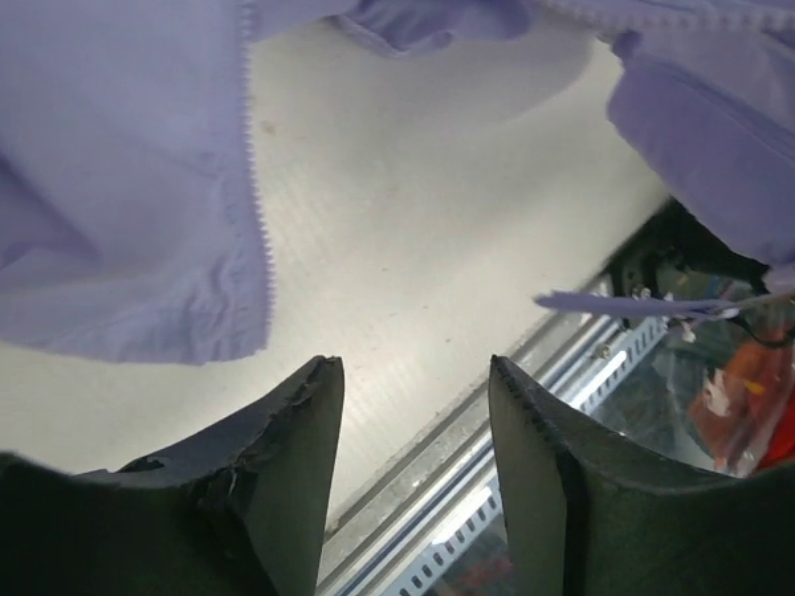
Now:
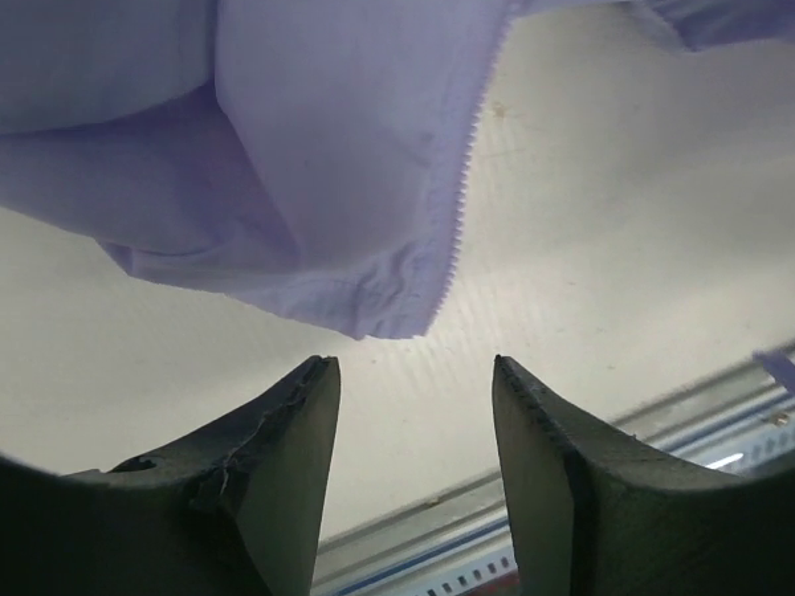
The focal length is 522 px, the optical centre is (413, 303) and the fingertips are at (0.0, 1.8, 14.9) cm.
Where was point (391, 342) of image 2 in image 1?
[235, 363]
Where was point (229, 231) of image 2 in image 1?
[21, 248]
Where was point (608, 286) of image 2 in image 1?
[417, 266]
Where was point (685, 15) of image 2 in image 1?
[385, 24]
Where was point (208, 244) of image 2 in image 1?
[0, 263]
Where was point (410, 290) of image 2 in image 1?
[237, 304]
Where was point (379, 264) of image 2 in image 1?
[198, 283]
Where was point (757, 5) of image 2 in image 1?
[431, 7]
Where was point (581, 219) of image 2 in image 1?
[370, 210]
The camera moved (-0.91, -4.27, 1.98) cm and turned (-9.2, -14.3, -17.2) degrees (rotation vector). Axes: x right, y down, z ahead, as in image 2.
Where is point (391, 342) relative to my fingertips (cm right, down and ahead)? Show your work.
Same point in image 1: (235, 363)
Lens distortion: small
With the camera's turn undone = (235, 363) rotated by (9.2, 14.3, 17.2) degrees = (373, 245)
Disparity in y = 245 - 342 = -97 px
Pixels from centre = 245 - 303 = -58 px
Depth = (focal length * move down - pixels from centre * move ahead) / disparity = (522 * (-4.27) - (-58) * 1.98) / (-97) = (-2228.94 - (-114.84)) / (-97) = -2114.1 / (-97) = 21.8 cm
Right of the camera = (x - centre x) * depth / focal length = (391 - 413) * 21.8 / 522 = -0.9 cm
Down from the camera = (y - centre y) * depth / focal length = (342 - 303) * 21.8 / 522 = 1.6 cm
Offset = (right, down, depth) - fingertips = (-0.9, 1.6, 21.8) - (0.0, 1.8, 14.9) = (-0.9, -0.2, 6.9) cm
Between the fingers? no
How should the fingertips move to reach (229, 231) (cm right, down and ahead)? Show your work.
Same point in image 1: (21, 248)
Lens distortion: small
With the camera's turn undone = (21, 248) rotated by (9.2, 14.3, 17.2) degrees = (223, 89)
Disparity in y = 89 - 231 = -142 px
Pixels from centre = 89 - 303 = -214 px
Depth = (focal length * move down - pixels from centre * move ahead) / disparity = (522 * (-4.27) - (-214) * 1.98) / (-142) = (-2228.94 - (-423.72)) / (-142) = -1805.22 / (-142) = 12.7 cm
Right of the camera = (x - centre x) * depth / focal length = (229 - 413) * 12.7 / 522 = -4.5 cm
Down from the camera = (y - centre y) * depth / focal length = (231 - 303) * 12.7 / 522 = -1.8 cm
Offset = (right, down, depth) - fingertips = (-4.5, -1.8, 12.7) - (0.0, 1.8, 14.9) = (-4.5, -3.6, -2.2) cm
Between the fingers? no
